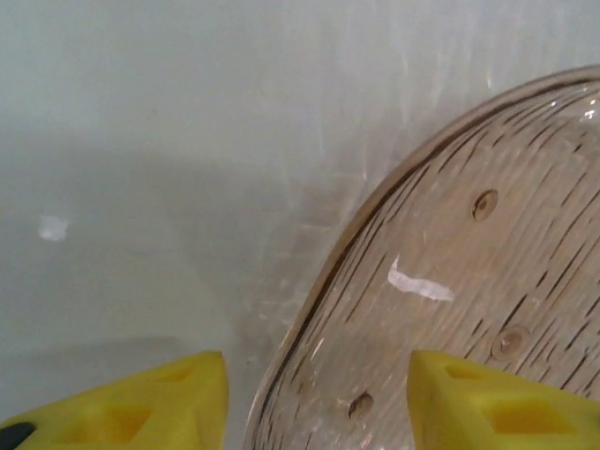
The translucent pinkish plate at x=517, y=275 lies at roughly 11.4 cm from the camera.
Of the two, the point at x=525, y=351 and the bare countertop at x=171, y=102, the farther is the point at x=525, y=351.
Of the two, the point at x=472, y=344 and the point at x=240, y=187, the farther is the point at x=472, y=344.
The distance from the camera to the point at x=4, y=299 is 8.9 cm.
Between the point at x=587, y=223 and the point at x=264, y=196, the one that lies farther from the camera is the point at x=587, y=223.
The direct distance between the bare countertop at x=171, y=102 and the point at x=472, y=344 works out to 9.6 cm.
By my estimate, the point at x=460, y=147 is 9.6 cm from the camera.
